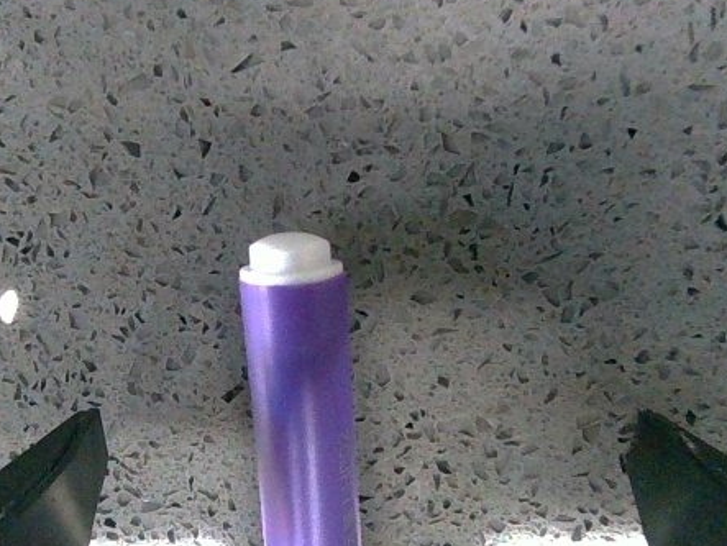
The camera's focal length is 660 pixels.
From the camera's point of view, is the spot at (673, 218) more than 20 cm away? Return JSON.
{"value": false}

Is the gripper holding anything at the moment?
No, nothing is between its fingers

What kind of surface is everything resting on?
A grey, speckled stone-like surface

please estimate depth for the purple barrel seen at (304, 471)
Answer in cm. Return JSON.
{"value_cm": 9.7}

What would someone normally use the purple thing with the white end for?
Probably writing or drawing, like a marker

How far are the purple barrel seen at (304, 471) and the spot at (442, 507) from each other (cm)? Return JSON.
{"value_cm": 2.7}

